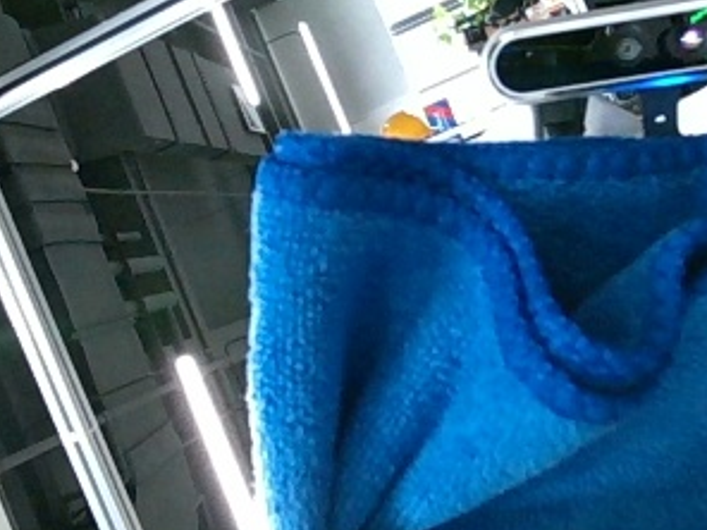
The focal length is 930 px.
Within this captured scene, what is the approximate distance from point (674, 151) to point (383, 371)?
0.058 metres

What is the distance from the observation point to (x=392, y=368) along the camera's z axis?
13.8 centimetres

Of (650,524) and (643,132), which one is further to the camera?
(643,132)

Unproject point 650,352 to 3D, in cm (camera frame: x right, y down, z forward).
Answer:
(4.3, 1.3, 13.2)

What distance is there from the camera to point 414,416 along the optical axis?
0.139 metres

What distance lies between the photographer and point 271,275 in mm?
133

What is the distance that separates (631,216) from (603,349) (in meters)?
0.026

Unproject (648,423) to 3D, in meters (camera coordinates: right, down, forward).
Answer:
(0.046, 0.025, 0.145)

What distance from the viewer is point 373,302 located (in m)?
0.135

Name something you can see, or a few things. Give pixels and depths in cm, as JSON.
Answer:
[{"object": "towel", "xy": [677, 469], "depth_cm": 14.7}]

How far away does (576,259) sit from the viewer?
0.145 metres

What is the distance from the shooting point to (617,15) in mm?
290

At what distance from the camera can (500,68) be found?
0.997 ft

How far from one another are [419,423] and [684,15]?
8.36 inches

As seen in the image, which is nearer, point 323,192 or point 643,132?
point 323,192

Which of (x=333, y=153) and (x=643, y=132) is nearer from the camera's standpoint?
(x=333, y=153)

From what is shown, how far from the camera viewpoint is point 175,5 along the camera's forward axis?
1190 millimetres

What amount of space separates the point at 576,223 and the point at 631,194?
1.0 centimetres
